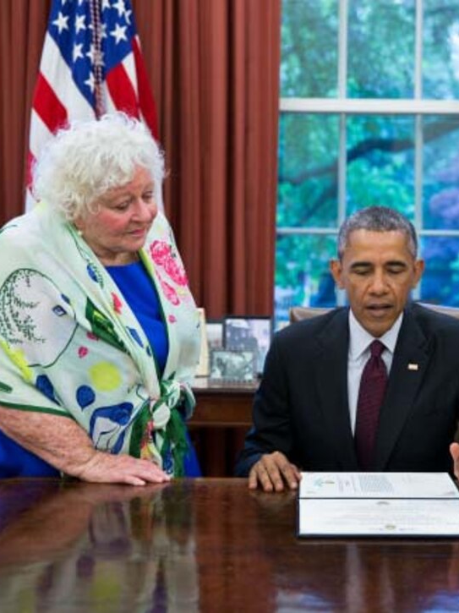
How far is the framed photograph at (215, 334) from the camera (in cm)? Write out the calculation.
Edges: (214, 322), (214, 350)
Real size ≈ 11.3 cm
Apparent size = 350 − 322 = 28 px
Focal length ≈ 990 px
Distance = focal length × real size / apparent size = 990 × 11.3 / 28 = 399.5 cm
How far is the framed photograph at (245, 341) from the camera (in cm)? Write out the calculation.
Edges: (256, 317), (257, 374)
Real size ≈ 23.0 cm
Apparent size = √((257 − 256)² + (374 − 317)²) = 57 px
Distance = focal length × real size / apparent size = 990 × 23.0 / 57 = 399.5 cm
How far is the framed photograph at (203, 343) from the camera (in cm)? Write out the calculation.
Edges: (203, 308), (202, 377)
Real size ≈ 26.9 cm
Apparent size = √((203 − 202)² + (377 − 308)²) = 69 px
Distance = focal length × real size / apparent size = 990 × 26.9 / 69 = 386.0 cm
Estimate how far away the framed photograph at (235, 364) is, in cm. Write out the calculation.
Edges: (209, 366), (254, 366)
Real size ≈ 17.5 cm
Apparent size = 254 − 209 = 45 px
Distance = focal length × real size / apparent size = 990 × 17.5 / 45 = 385.0 cm
